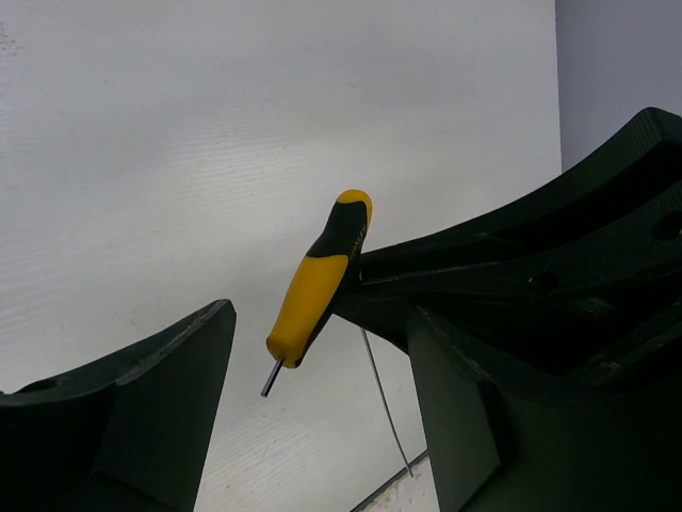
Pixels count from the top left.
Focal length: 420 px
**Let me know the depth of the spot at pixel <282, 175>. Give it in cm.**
32.6 centimetres.

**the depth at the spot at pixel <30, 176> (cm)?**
23.1 centimetres.

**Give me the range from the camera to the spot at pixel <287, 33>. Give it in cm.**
31.5 centimetres.

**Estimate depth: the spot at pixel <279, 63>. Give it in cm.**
31.4 centimetres.

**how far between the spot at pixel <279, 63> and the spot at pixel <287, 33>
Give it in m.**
0.024 metres.

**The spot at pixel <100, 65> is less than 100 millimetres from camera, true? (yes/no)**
No.

